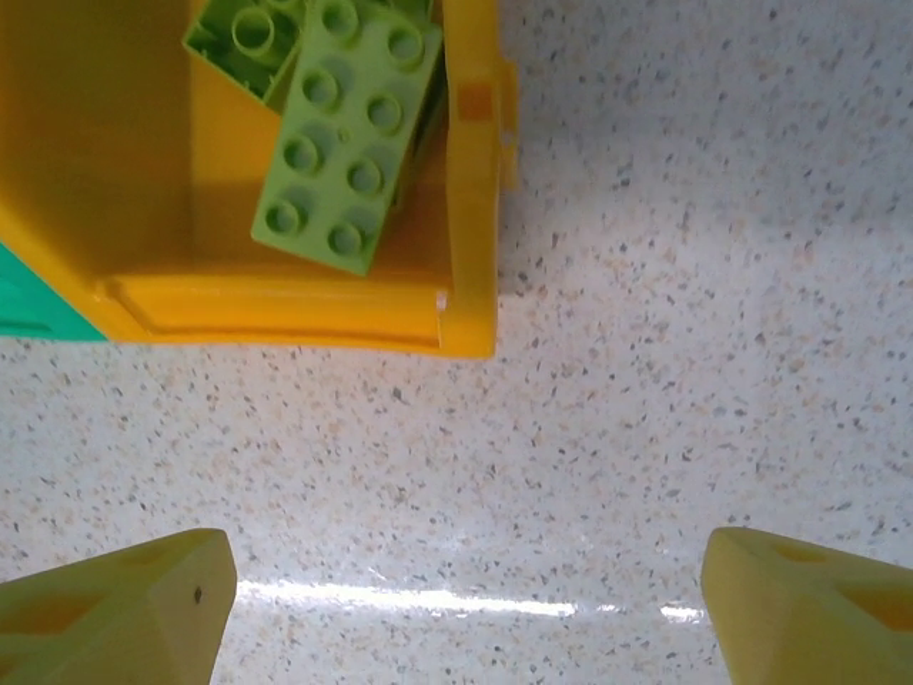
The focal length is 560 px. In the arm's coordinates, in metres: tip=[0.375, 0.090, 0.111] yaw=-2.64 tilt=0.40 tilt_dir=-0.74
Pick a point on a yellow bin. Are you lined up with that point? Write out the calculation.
Yellow bin: pixel (470, 214)
Where the gripper would land: (504, 425)
Offset right in the picture: about -0.002 m
Offset up in the picture: about 0.061 m
Picture right, in the arm's axes = (cos(yaw), sin(yaw)) = (cos(-2.64), sin(-2.64)) = (-0.877, -0.481)
Picture up, in the arm's axes = (-sin(yaw), cos(yaw)) = (0.481, -0.877)
Move = offset right * picture right + offset up * picture up = -0.002 * (-0.877, -0.481) + 0.061 * (0.481, -0.877) = (0.031, -0.053) m
New position = tip + move = (0.375, 0.090) + (0.031, -0.053) = (0.406, 0.037) m
Distance to move = sqrt(0.031^2 + (-0.053)^2) = 0.061 m
Lined up (within 0.02 m)? 0.061 >= 0.02, so no
